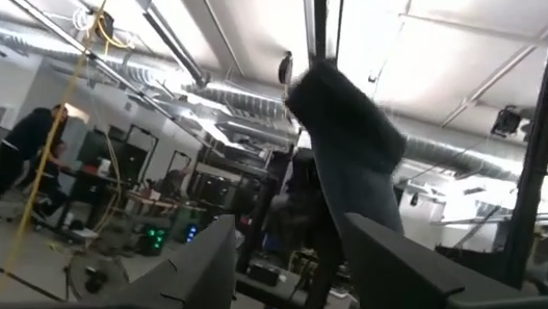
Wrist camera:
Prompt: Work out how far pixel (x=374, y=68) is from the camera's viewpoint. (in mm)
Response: 3874 mm

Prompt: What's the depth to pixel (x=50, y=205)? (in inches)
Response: 184.0 in

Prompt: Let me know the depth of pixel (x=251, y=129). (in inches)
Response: 229.8 in

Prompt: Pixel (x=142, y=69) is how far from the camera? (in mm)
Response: 5116 mm

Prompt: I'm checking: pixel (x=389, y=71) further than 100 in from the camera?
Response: yes

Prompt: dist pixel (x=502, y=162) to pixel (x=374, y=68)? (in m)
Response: 2.310 m

